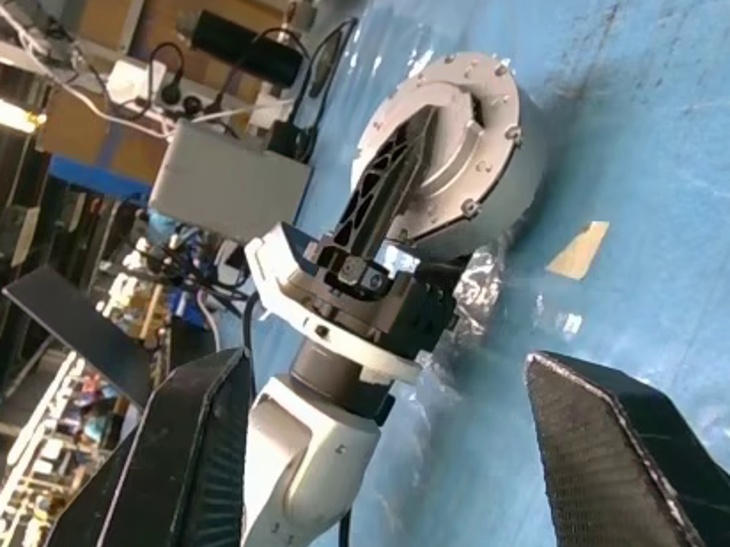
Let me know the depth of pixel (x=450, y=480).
0.294 meters, roughly.

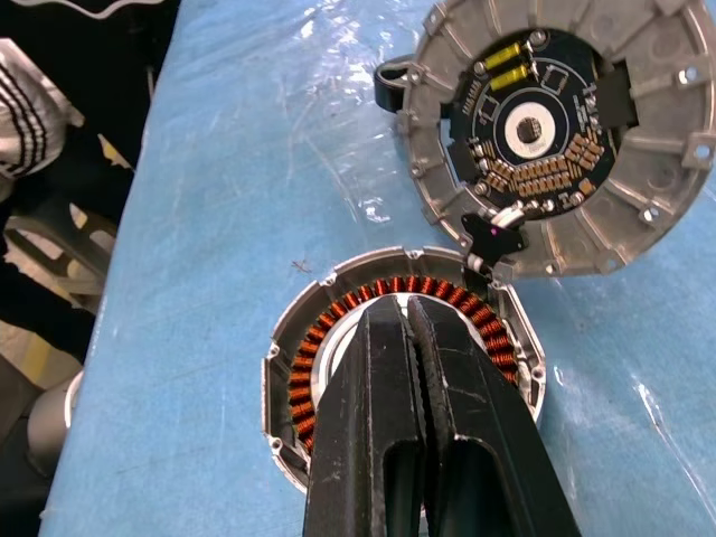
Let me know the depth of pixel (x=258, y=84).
0.351 meters, roughly.

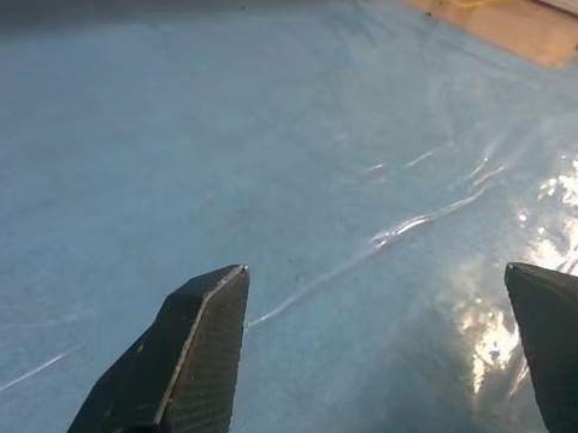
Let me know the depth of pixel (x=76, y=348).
0.134 meters, roughly.

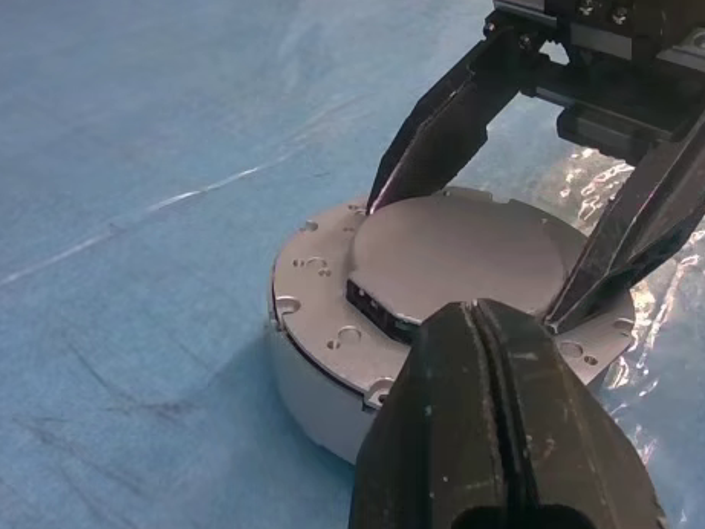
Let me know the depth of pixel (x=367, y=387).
0.125 meters, roughly.

